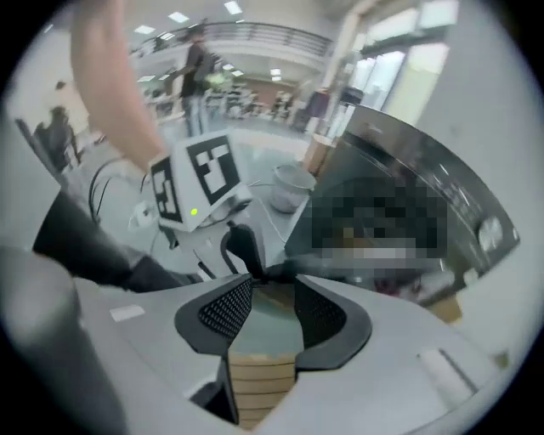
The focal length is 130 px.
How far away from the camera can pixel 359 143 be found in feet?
0.984

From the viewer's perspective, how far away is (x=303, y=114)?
3134mm

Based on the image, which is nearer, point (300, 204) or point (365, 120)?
point (365, 120)

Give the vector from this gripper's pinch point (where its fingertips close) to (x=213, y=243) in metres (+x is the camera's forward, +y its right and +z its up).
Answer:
(0.024, -0.057, 0.022)

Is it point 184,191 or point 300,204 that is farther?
point 300,204

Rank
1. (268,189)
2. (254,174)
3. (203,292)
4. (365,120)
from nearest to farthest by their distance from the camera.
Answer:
(203,292)
(365,120)
(268,189)
(254,174)

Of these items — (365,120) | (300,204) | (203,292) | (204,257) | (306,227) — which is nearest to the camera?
(203,292)

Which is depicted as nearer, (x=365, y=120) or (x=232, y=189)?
(x=232, y=189)

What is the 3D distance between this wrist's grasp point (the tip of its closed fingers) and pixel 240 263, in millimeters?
621

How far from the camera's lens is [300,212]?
1.111 meters

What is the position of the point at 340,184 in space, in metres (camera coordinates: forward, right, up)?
(0.399, 0.226, 0.102)

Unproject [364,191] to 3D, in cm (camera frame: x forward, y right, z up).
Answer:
(32.7, 26.5, 6.8)

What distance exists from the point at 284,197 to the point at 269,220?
8.36 inches

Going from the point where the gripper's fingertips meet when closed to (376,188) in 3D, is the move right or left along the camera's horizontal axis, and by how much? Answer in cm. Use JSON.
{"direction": "right", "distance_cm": 28.6}

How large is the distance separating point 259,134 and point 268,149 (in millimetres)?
872

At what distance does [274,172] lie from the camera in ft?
3.194

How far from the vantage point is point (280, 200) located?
1.040 meters

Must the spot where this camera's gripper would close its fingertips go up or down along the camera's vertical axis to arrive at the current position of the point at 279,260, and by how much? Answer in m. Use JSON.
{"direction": "down", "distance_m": 0.239}

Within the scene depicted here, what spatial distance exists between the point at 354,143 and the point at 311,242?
0.448 meters

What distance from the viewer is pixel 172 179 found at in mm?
75

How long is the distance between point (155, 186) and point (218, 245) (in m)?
0.084

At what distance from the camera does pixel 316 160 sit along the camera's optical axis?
55.74 inches

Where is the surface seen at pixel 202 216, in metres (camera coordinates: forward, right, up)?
(0.092, -0.054, -0.001)

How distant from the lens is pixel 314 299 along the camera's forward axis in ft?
0.225

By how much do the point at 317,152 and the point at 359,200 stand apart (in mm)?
1256

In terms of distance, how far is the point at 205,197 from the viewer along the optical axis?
9.4 cm

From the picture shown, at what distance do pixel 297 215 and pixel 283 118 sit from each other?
4.154 m
